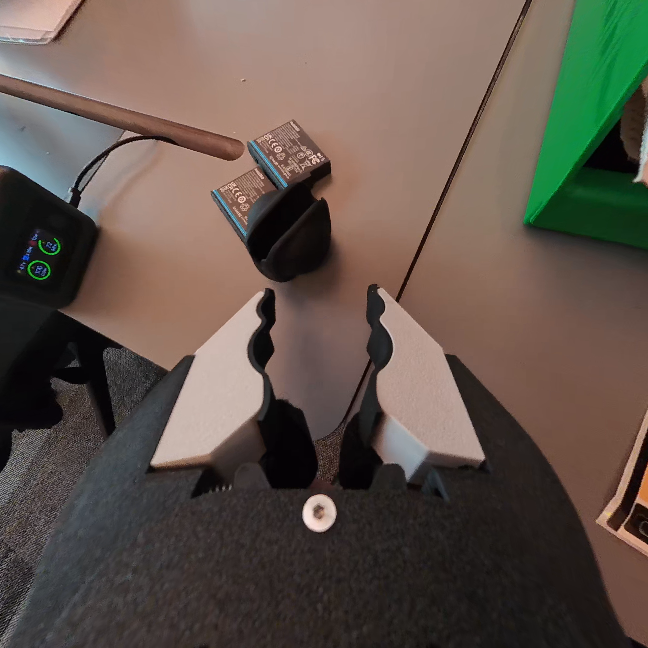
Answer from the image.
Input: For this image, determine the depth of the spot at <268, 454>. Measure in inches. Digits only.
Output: 5.7
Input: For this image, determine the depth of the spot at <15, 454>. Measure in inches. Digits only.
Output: 36.6
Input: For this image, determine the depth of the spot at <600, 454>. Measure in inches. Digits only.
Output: 5.3
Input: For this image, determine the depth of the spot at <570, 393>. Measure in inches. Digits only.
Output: 5.6
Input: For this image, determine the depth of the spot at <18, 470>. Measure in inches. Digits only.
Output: 36.0
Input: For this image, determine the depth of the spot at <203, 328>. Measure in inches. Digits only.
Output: 7.1
